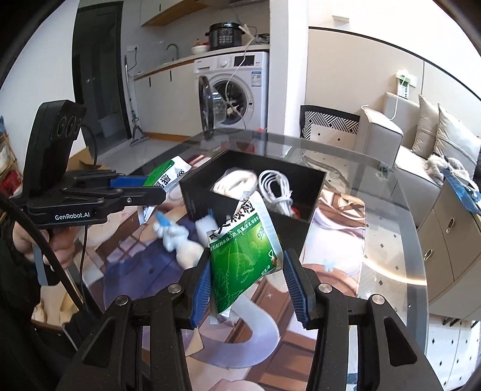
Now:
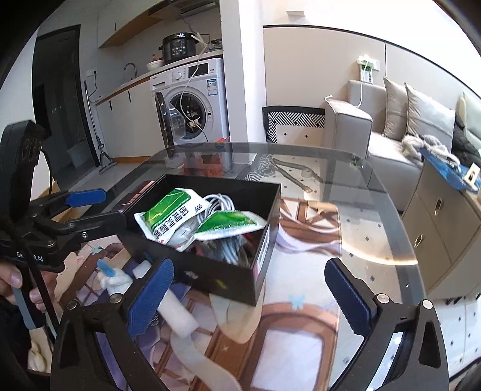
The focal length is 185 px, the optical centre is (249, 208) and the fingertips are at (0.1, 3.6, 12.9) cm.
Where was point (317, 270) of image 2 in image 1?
[345, 245]
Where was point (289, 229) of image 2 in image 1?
[325, 211]
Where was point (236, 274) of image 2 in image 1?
[292, 225]
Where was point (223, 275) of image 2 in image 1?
[279, 226]
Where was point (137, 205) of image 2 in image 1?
[205, 169]
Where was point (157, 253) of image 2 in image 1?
[218, 210]
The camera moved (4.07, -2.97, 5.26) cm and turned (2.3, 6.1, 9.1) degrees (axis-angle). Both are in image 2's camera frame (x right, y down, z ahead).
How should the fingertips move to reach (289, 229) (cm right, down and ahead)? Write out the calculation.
In image 1: (325, 211)
Lens distortion: small
Corrected for the turn = (325, 211) rotated by (-2.3, -6.1, -9.1) degrees = (303, 208)
Parallax in y = 208 - 229 = -21 px
Pixels from centre = 208 - 208 = 0 px
Depth = (focal length * move down - pixels from centre * move ahead) / parallax = (185 * (-2.97) - 0 * 5.26) / (-21) = (-549.45 - 0) / (-21) = -549.45 / (-21) = 26.2 cm
Right of the camera ~ 5.8 cm
Down from the camera ~ 3.0 cm
Offset = (right, down, depth) - fingertips = (5.8, 3.0, 26.2) - (0.1, 3.6, 12.9) = (5.7, -0.6, 13.3) cm
If I closed now, would that point be between the fingertips? no
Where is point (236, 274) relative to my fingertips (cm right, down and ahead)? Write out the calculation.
In image 1: (292, 225)
Lens distortion: small
Corrected for the turn = (292, 225) rotated by (-2.3, -6.1, -9.1) degrees = (275, 227)
Parallax in y = 227 - 274 = -47 px
Pixels from centre = 227 - 208 = 19 px
Depth = (focal length * move down - pixels from centre * move ahead) / parallax = (185 * (-2.97) - 19 * 5.26) / (-47) = (-549.45 - 99.94) / (-47) = -649.39 / (-47) = 13.8 cm
Right of the camera ~ -1.0 cm
Down from the camera ~ 5.1 cm
Offset = (right, down, depth) - fingertips = (-1.0, 5.1, 13.8) - (0.1, 3.6, 12.9) = (-1.1, 1.5, 0.9) cm
If I closed now, would that point be between the fingertips? maybe
